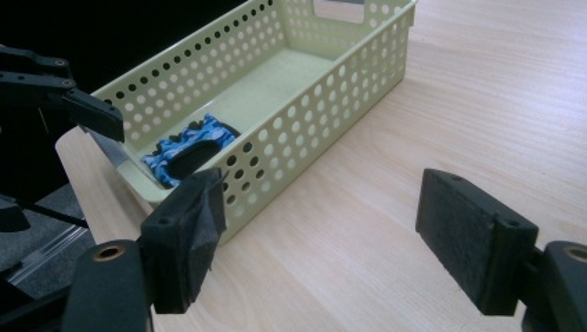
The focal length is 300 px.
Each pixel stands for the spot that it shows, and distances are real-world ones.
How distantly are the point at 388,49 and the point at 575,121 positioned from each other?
164 mm

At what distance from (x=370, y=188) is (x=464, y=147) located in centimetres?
8.9

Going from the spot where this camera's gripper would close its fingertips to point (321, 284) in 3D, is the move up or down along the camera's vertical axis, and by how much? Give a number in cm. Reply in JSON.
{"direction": "down", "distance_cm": 7.6}

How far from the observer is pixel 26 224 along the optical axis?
0.157 metres

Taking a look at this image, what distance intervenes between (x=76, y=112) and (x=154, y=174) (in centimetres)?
9.8

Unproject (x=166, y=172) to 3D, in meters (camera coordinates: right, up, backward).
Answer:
(-0.117, -0.006, -0.278)

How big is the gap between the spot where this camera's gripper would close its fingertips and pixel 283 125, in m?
0.123

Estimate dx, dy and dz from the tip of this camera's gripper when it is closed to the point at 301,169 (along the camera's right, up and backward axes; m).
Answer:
(-0.001, 0.003, -0.161)

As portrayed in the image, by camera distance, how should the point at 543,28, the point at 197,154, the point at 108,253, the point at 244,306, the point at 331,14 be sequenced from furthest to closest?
the point at 331,14 > the point at 543,28 > the point at 197,154 > the point at 244,306 > the point at 108,253

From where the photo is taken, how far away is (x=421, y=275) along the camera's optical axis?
0.196 meters

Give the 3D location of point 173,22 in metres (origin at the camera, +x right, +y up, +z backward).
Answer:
(-0.485, 0.584, -1.220)

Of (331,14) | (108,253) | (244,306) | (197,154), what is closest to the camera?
(108,253)

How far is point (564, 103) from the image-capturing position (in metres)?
0.260

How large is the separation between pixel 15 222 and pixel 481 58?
414 millimetres

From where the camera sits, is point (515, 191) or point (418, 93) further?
point (418, 93)

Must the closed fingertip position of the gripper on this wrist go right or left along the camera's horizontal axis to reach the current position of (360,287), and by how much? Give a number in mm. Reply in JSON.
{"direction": "right", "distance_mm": 37}

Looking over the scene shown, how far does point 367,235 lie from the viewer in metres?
0.224

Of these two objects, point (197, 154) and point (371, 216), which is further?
point (197, 154)

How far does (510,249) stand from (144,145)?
1.237 ft

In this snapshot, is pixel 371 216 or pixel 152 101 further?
pixel 152 101

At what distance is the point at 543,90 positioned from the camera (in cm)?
27.5

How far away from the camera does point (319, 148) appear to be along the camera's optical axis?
278 mm

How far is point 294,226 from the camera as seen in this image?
0.801 feet

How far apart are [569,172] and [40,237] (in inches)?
68.79

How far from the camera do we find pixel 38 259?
1240 millimetres

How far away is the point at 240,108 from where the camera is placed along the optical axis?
0.375 m

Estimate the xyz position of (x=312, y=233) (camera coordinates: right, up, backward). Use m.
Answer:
(0.015, -0.053, -0.236)
